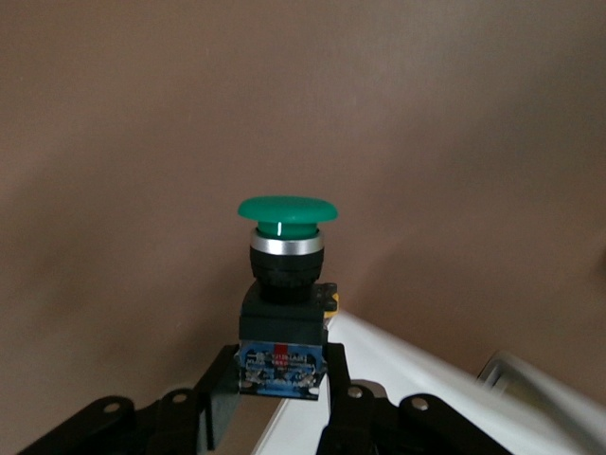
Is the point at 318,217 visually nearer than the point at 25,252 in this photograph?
Yes

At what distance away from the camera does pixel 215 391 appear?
12.1 centimetres

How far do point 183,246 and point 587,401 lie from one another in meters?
0.41

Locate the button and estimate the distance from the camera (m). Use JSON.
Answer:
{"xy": [284, 275], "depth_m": 0.141}

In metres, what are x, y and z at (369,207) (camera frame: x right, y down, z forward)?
(0.057, -0.019, 0.324)

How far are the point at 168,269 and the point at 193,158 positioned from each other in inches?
4.09

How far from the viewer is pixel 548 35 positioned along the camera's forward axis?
0.30 meters

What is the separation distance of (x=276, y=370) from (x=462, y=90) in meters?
0.28

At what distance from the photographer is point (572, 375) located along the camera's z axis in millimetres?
346

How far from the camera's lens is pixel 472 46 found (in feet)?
0.98

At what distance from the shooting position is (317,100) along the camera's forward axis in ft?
1.02

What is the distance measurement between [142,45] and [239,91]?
0.09 m

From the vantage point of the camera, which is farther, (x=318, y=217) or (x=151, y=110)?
(x=151, y=110)

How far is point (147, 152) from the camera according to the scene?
1.046 feet

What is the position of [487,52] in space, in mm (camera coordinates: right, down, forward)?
(151, -146, 301)

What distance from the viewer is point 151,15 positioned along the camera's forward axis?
0.30 metres

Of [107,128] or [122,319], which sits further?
[122,319]

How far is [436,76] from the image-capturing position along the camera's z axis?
0.999 ft
